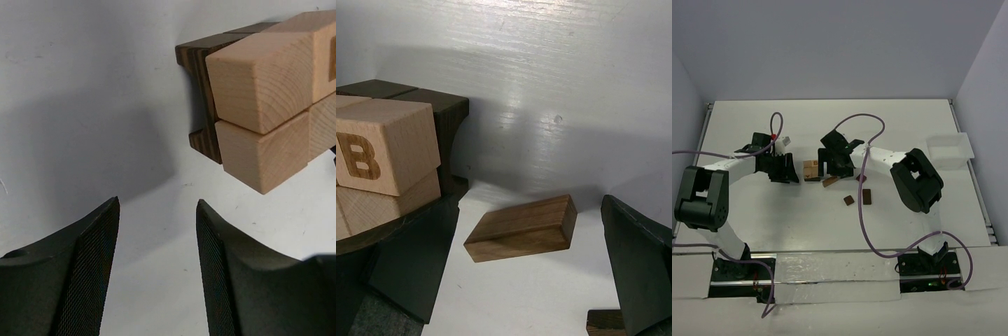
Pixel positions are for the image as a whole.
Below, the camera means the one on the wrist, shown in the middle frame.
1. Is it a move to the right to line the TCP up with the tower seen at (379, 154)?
no
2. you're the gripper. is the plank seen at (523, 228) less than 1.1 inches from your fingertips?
yes
